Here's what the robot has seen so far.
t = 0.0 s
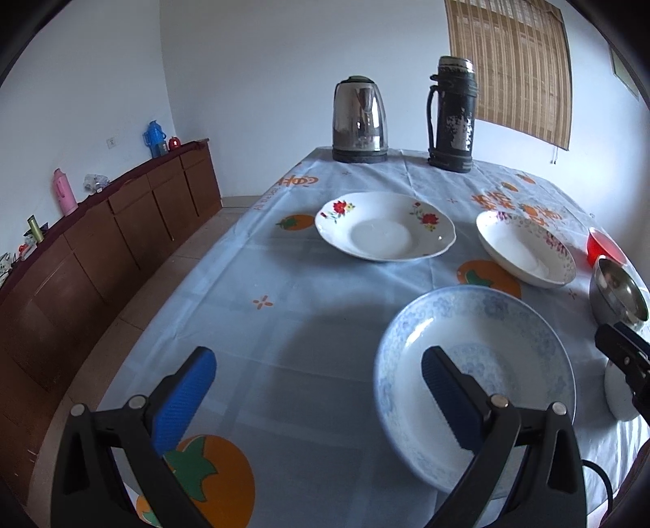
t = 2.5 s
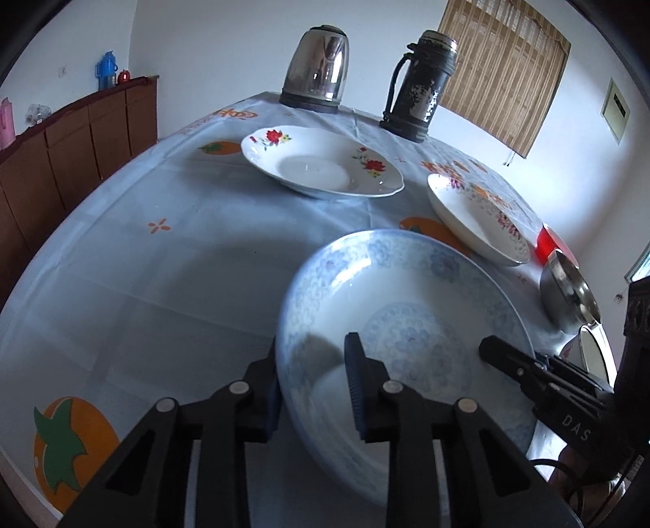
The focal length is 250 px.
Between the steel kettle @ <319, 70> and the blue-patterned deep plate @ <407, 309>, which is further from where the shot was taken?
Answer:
The steel kettle is deeper.
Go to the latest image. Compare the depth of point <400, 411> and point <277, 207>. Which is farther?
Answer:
I'd go with point <277, 207>.
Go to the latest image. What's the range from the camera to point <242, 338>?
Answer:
About 5.0 inches from the camera.
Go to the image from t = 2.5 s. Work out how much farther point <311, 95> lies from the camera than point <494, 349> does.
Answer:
Around 14.0 inches deeper.
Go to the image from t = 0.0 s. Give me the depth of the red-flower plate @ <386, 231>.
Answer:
Maybe 12.8 inches.
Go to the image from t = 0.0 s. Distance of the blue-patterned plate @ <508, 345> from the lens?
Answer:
Roughly 6.6 inches from the viewpoint.
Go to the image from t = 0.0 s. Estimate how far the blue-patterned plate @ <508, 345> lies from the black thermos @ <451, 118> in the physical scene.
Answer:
They're about 23.0 inches apart.
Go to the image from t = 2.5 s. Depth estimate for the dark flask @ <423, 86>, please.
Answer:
It's roughly 17.0 inches from the lens.
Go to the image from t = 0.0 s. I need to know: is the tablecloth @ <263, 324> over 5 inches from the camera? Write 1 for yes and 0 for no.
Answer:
1
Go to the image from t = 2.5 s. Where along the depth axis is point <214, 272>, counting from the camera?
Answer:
Depth: 5.9 inches.
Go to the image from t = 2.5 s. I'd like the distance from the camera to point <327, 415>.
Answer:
4.2 inches, roughly.
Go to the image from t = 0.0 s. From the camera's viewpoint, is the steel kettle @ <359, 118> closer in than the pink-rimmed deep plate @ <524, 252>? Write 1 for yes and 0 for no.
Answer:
0
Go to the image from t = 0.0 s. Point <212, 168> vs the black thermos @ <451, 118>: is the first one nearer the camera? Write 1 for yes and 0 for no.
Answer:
0
